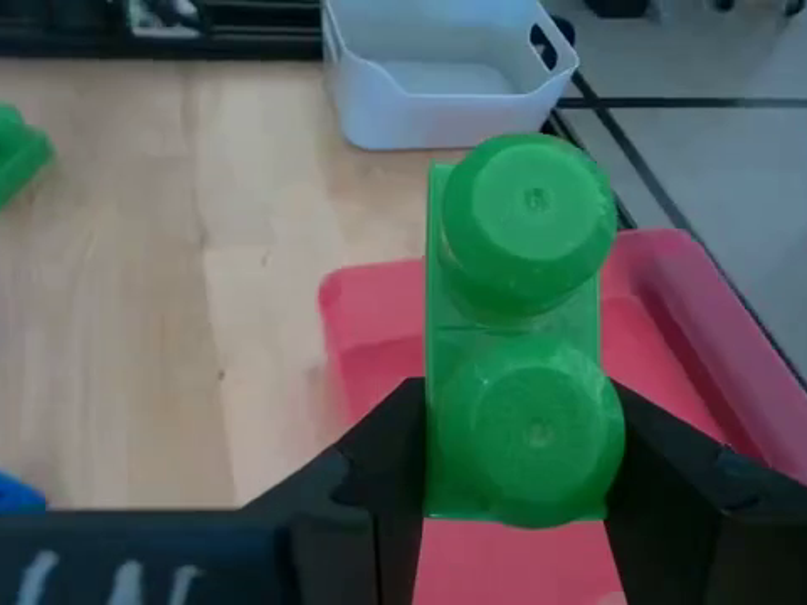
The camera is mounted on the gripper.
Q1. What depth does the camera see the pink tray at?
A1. 36.5 cm.

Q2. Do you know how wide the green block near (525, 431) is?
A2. 2.9 cm.

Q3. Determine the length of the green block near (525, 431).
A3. 5.4 cm.

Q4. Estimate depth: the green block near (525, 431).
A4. 7.3 cm.

